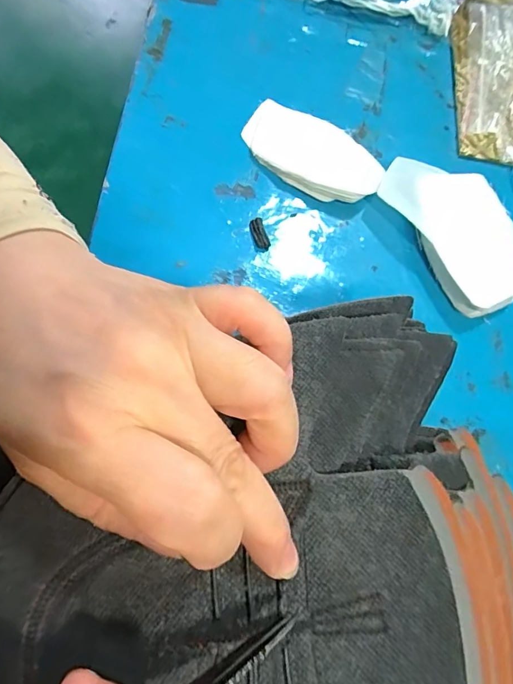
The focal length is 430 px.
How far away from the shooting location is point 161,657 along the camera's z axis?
5.90 inches

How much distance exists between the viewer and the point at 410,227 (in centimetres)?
28.7

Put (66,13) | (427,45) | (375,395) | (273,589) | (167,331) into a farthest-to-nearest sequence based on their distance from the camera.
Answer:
(66,13)
(427,45)
(375,395)
(273,589)
(167,331)

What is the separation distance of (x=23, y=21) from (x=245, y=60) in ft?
6.156

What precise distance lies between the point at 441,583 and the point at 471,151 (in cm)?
29.7

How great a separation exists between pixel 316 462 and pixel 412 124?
285 mm

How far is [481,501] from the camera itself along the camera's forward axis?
0.192 meters

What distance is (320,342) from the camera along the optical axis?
0.578ft

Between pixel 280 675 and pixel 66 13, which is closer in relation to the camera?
pixel 280 675

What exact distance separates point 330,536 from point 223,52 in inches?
13.46

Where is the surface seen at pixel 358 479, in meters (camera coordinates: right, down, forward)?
(0.036, 0.049, 0.170)

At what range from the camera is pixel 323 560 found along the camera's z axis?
164 millimetres

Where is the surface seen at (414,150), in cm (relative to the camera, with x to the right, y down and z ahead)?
(12.1, -14.9, 32.8)

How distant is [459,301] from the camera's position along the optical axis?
28.5cm

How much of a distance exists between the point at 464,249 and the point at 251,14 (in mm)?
261

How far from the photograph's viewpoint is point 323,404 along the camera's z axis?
0.175 m

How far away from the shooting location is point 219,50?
0.320m

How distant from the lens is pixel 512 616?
187mm

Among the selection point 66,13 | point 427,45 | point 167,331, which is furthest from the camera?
point 66,13

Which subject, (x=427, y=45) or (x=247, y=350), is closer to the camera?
(x=247, y=350)

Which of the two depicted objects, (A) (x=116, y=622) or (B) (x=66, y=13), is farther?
(B) (x=66, y=13)

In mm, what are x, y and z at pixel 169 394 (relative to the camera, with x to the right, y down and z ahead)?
(-26, 15, 130)

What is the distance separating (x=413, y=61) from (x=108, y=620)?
0.433 metres
